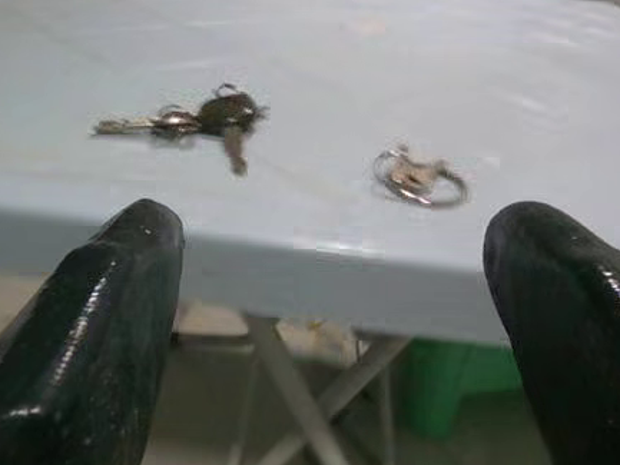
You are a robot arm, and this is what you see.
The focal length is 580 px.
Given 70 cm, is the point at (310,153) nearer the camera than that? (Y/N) Y.
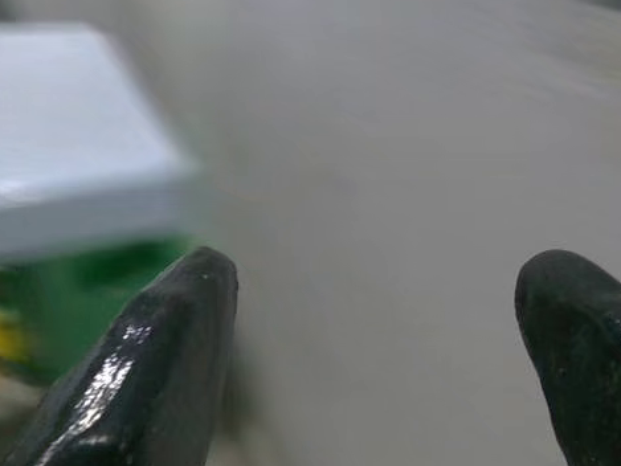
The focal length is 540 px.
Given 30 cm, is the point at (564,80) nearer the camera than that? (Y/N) Y.
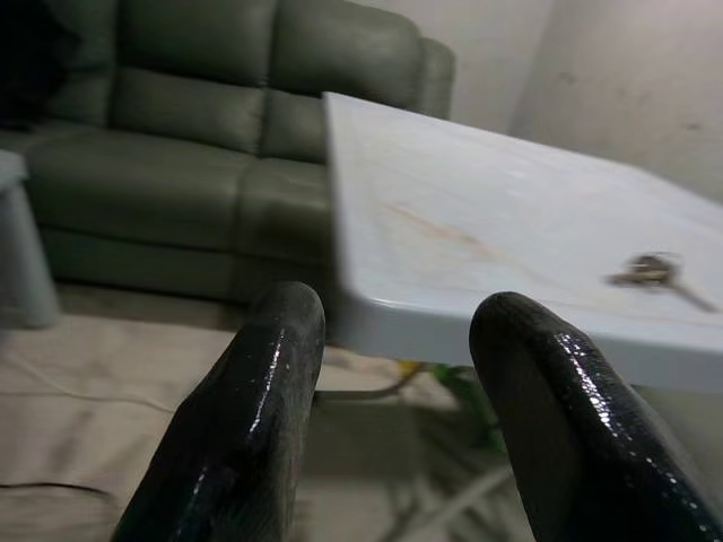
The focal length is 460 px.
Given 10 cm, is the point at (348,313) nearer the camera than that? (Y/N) N.
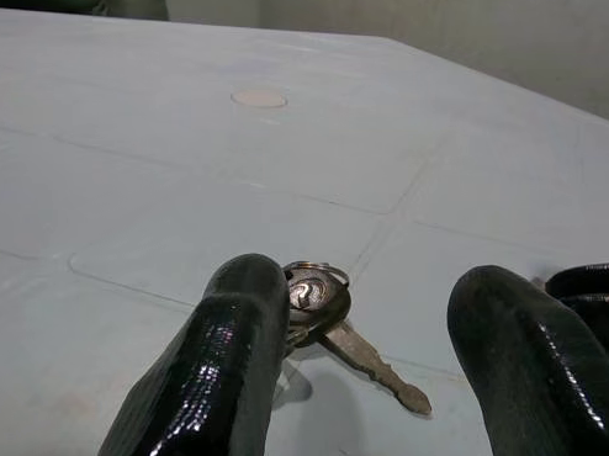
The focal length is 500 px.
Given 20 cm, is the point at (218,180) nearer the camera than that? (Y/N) N.
